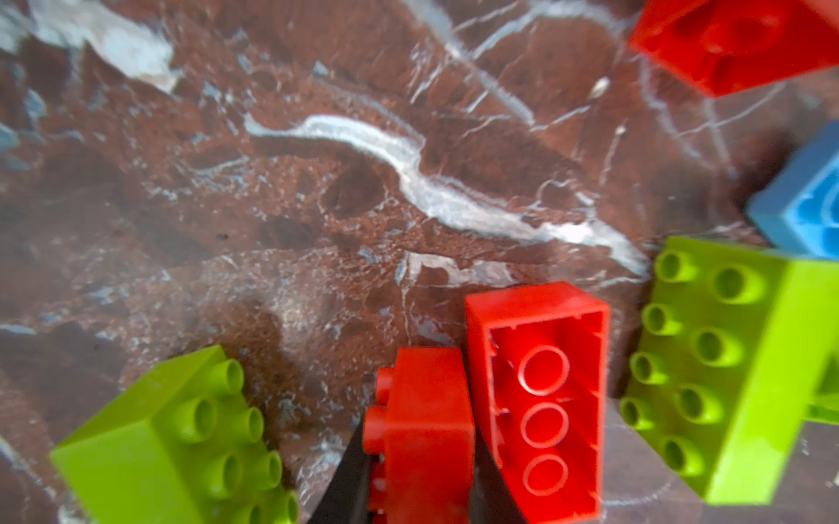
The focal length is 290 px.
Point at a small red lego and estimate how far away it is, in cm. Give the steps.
Pixel: (421, 426)
Edge pixels: (362, 435), (474, 435)
Span in the image = 474 − 362 = 112 px
True span ≈ 2.6 cm
Distance from the camera = focal length × true span ÷ span in the image = 290 × 2.6 ÷ 112 = 6.7 cm
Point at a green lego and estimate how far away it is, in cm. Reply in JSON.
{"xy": [167, 457], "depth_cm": 6.3}
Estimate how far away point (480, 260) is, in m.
0.091
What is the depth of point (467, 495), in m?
0.066
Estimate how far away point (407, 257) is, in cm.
8.9
